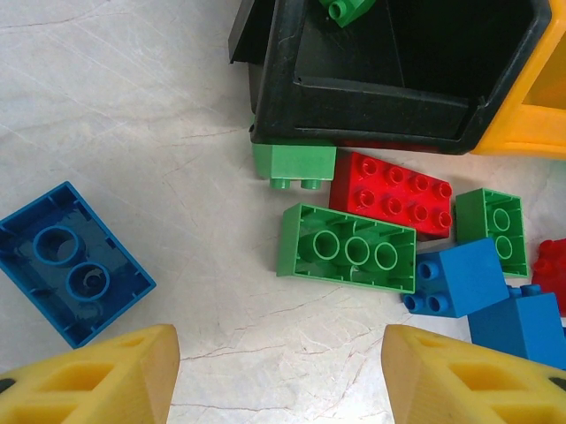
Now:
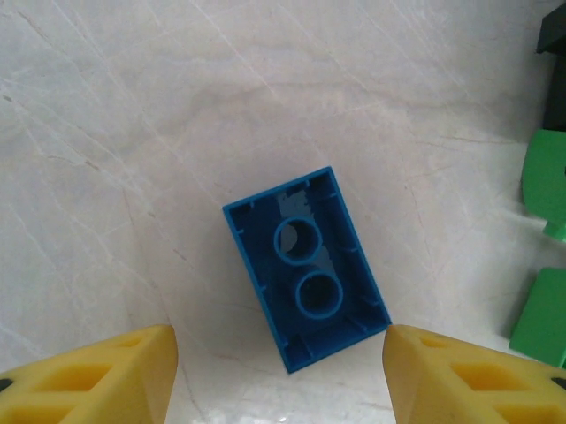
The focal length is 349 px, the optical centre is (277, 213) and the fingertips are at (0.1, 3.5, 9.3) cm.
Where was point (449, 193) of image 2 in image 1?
[201, 177]
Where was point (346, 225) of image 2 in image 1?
[95, 221]
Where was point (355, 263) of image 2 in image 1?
[114, 248]
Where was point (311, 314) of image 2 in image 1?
[83, 297]
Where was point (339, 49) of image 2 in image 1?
[74, 90]
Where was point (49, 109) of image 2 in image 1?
out of view
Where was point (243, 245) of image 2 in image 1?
[3, 263]
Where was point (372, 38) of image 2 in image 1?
[102, 76]
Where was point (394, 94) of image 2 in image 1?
[134, 115]
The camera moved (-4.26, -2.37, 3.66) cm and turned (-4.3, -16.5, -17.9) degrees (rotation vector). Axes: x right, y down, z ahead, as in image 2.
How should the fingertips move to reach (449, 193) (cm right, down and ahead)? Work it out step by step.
In image 1: (201, 177)
Lens distortion: small
Without the rotation = (201, 177) rotated by (4.3, 16.5, 17.9) degrees = (320, 145)
Disparity in x = 320 - 449 = -129 px
Pixels from centre = 320 - 277 = 43 px
Depth = (focal length * move right - pixels from centre * move ahead) / disparity = (349 * (-4.26) - 43 * 3.66) / (-129) = (-1486.74 - 157.38) / (-129) = -1644.12 / (-129) = 12.7 cm
Right of the camera = (x - centre x) * depth / focal length = (449 - 277) * 12.7 / 349 = 6.3 cm
Down from the camera = (y - centre y) * depth / focal length = (193 - 213) * 12.7 / 349 = -0.7 cm
From the fingertips = (right, down, depth) - fingertips = (6.3, -0.7, 12.7) - (0.1, 3.5, 9.3) = (6.2, -4.2, 3.4) cm
Would the fingertips close on that exact spot? no
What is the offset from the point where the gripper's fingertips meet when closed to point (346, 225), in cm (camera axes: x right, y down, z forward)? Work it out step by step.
In image 1: (95, 221)
Lens distortion: small
Without the rotation = (95, 221) rotated by (4.3, 16.5, 17.9) degrees = (216, 159)
Disparity in x = 216 - 346 = -130 px
Pixels from centre = 216 - 277 = -61 px
Depth = (focal length * move right - pixels from centre * move ahead) / disparity = (349 * (-4.26) - (-61) * 3.66) / (-130) = (-1486.74 - (-223.26)) / (-130) = -1263.48 / (-130) = 9.7 cm
Right of the camera = (x - centre x) * depth / focal length = (346 - 277) * 9.7 / 349 = 1.9 cm
Down from the camera = (y - centre y) * depth / focal length = (225 - 213) * 9.7 / 349 = 0.3 cm
From the fingertips = (right, down, depth) - fingertips = (1.9, 0.3, 9.7) - (0.1, 3.5, 9.3) = (1.8, -3.2, 0.4) cm
Would the fingertips close on that exact spot? no
